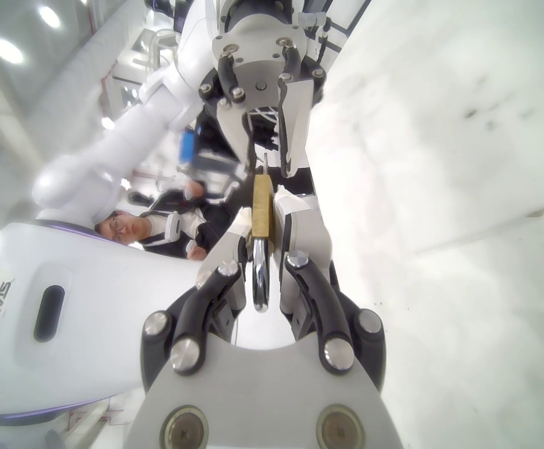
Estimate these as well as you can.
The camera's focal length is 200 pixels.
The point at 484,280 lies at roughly 0.164 metres from the camera.
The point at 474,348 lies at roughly 0.162 metres from the camera.
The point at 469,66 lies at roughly 0.185 metres from the camera.
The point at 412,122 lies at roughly 0.240 metres from the camera.
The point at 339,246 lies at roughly 0.341 metres from the camera.
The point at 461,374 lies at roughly 0.167 metres from the camera.
